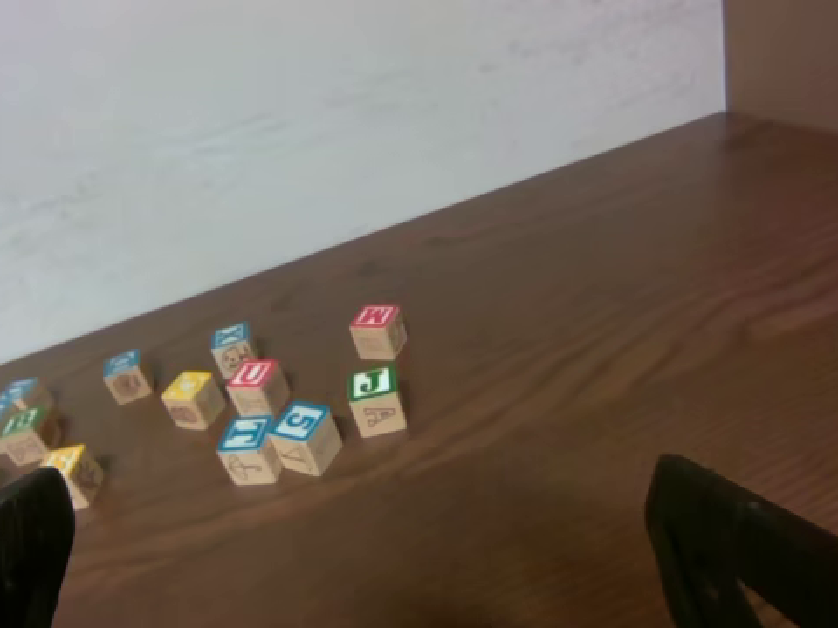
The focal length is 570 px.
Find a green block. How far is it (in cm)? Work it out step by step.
Location: (372, 384)
Edge pixels: (347, 390), (396, 377)
Size in the image = sqrt((396 - 347)^2 + (390 - 377)^2) = 51 px
Physical size ≈ 3.2 cm
Depth = focal length * physical size / size in the image = 570 * 3.2 / 51 = 35.8 cm
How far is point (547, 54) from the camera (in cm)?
58.4
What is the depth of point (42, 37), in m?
0.490
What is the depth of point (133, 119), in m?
0.533
